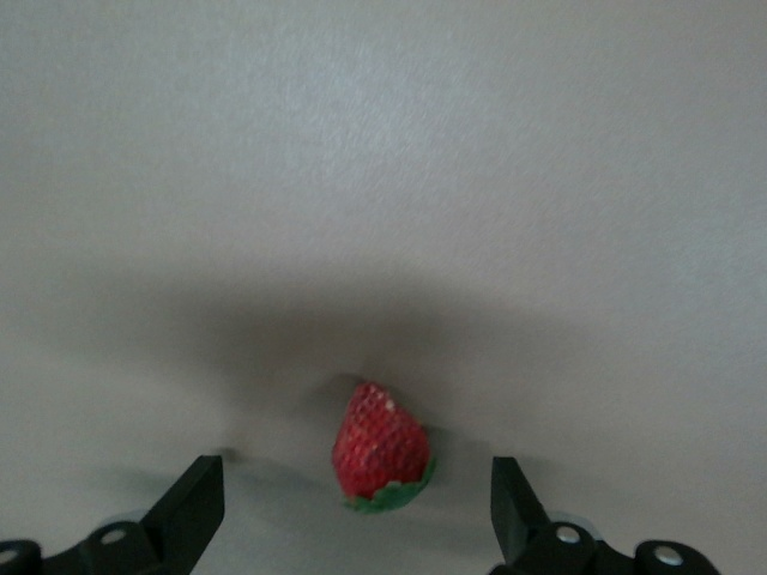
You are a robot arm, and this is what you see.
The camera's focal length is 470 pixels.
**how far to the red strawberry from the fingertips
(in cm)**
around 3.9 centimetres

